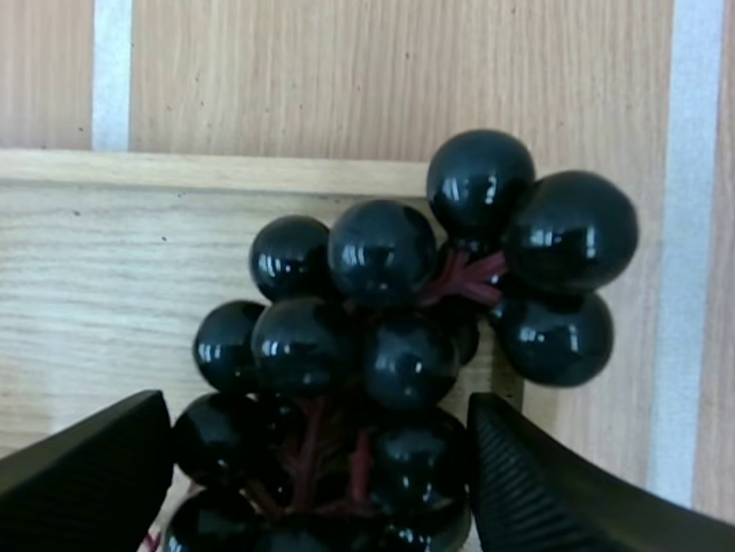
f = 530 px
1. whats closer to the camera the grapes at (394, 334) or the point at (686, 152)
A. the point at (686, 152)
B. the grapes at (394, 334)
B.
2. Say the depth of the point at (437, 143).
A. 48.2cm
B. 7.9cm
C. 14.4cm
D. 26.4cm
C.
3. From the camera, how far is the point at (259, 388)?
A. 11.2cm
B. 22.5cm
A.
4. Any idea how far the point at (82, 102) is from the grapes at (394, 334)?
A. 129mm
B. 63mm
A.
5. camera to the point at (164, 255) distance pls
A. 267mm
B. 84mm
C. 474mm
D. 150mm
D.
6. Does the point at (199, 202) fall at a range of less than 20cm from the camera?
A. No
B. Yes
B.
